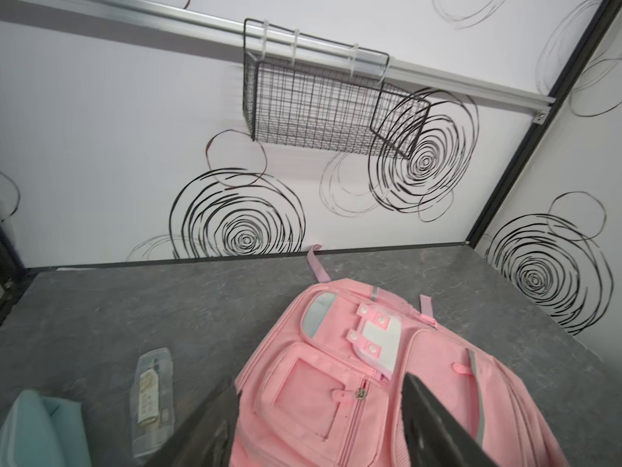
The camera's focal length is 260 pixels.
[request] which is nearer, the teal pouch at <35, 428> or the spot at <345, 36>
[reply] teal pouch at <35, 428>
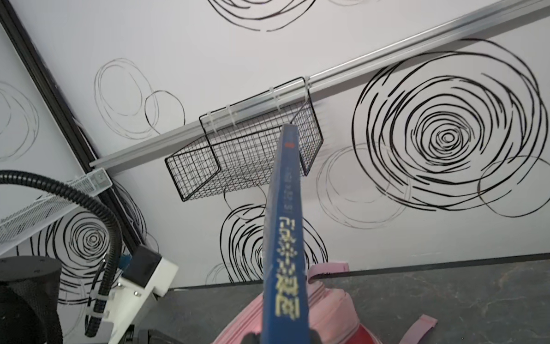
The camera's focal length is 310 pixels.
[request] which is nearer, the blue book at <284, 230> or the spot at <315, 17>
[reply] blue book at <284, 230>
